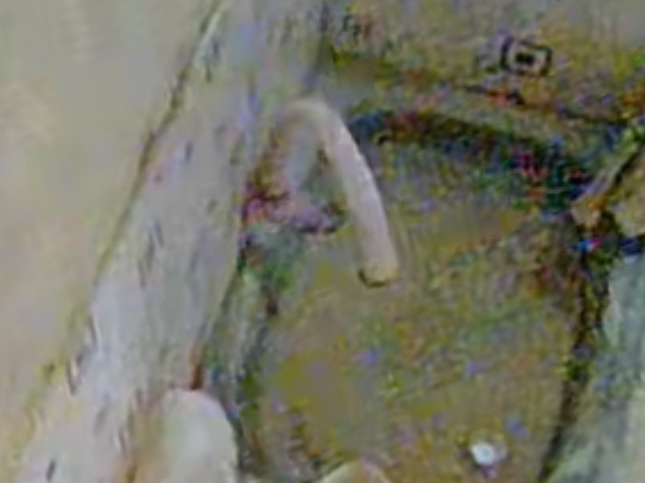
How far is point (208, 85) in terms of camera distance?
927mm

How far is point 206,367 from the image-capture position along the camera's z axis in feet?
3.727

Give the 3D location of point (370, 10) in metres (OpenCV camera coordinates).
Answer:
(0.045, -0.219, 1.275)

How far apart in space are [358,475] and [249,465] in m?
0.092

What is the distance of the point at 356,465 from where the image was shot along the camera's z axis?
3.638 ft

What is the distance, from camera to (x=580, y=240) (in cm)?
123.5

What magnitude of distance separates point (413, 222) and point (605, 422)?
0.266m

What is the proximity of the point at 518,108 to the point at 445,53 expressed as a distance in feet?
0.286

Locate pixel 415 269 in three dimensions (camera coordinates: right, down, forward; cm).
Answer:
(8.9, 2.7, 127.7)

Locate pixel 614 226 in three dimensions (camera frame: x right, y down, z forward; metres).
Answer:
(0.267, -0.013, 1.236)

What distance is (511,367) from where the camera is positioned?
3.873ft

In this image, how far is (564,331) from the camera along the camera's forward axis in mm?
1219

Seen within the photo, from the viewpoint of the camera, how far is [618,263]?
48.51 inches

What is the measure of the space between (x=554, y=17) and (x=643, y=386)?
345 mm

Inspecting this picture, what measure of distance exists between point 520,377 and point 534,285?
0.297ft

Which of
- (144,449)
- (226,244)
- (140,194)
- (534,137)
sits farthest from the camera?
(534,137)

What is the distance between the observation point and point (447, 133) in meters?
1.288

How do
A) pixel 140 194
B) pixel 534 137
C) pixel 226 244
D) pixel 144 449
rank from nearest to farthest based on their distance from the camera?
pixel 140 194, pixel 144 449, pixel 226 244, pixel 534 137

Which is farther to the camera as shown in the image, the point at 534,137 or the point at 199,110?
the point at 534,137

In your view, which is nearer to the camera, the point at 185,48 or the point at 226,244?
the point at 185,48

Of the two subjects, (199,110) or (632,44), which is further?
(632,44)

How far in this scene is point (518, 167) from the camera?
125.6 cm

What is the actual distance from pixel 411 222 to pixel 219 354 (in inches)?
10.19
